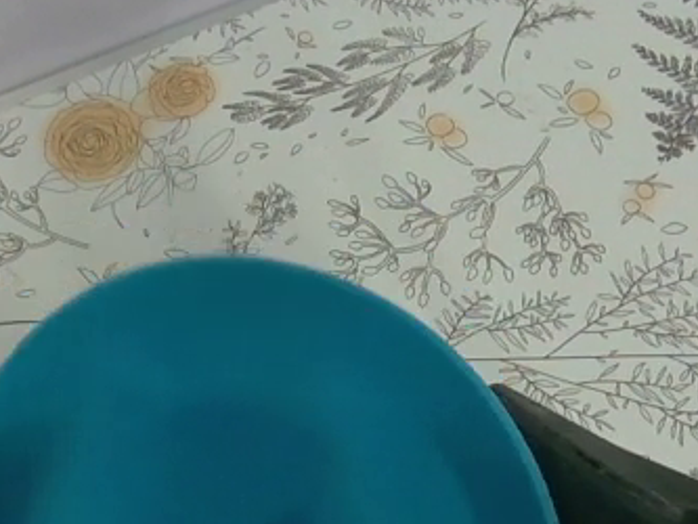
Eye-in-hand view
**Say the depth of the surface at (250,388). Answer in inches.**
4.8 in.

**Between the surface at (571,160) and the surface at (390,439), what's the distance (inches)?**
9.2 in.

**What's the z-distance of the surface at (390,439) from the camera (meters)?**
0.120 m.

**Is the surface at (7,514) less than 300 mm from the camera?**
Yes.

